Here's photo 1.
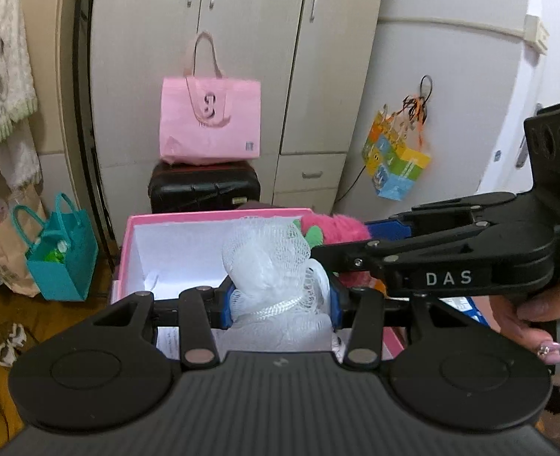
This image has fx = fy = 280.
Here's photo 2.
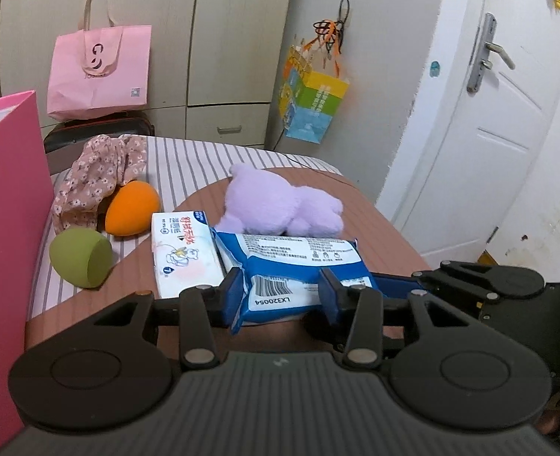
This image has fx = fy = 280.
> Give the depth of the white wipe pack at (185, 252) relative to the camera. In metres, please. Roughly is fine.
About 0.18 metres.
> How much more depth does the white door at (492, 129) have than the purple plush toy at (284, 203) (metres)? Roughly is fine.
About 0.38 metres.
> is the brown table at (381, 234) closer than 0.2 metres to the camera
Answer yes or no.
No.
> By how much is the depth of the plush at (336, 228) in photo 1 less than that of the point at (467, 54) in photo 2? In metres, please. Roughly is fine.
0.25 metres.
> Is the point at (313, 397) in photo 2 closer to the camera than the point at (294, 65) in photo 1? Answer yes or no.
Yes.
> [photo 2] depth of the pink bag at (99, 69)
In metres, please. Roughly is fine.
About 0.56 metres.
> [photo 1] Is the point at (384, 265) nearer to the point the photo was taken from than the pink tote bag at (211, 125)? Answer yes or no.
Yes.
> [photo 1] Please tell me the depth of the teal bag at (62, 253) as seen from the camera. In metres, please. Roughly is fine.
About 0.70 metres.
